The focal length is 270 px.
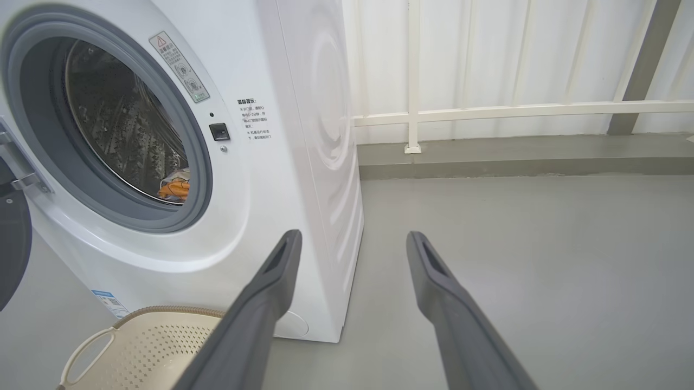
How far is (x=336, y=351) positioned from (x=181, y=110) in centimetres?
46.2

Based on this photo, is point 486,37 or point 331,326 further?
point 486,37

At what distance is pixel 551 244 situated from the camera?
63.3 centimetres

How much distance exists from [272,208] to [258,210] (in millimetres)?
20

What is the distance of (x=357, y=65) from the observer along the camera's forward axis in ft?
2.95

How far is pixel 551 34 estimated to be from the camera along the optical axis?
0.79m

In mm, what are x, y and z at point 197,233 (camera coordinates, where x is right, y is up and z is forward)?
(-228, -60, 402)

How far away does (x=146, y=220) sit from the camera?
0.41m

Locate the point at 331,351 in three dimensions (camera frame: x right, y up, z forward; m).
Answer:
(-0.029, -0.291, 0.489)

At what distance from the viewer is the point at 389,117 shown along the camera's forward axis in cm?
94.1

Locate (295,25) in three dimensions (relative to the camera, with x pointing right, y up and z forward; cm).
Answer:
(-5.6, 18.4, 28.8)

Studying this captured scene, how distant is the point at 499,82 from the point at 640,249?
61.3 centimetres

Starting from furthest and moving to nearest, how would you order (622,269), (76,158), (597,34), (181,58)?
(597,34), (622,269), (76,158), (181,58)

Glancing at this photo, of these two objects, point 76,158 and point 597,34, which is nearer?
point 76,158

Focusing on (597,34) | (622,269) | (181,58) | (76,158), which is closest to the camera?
(181,58)

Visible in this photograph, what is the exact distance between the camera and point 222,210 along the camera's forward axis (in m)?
0.37

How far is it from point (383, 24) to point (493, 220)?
682 millimetres

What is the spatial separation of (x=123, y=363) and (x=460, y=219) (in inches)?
31.73

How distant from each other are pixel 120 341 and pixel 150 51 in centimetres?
47.7

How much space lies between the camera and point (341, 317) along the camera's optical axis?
1.630 ft

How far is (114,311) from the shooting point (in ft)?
1.82

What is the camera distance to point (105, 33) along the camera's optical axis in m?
0.26

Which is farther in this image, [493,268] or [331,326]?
[493,268]
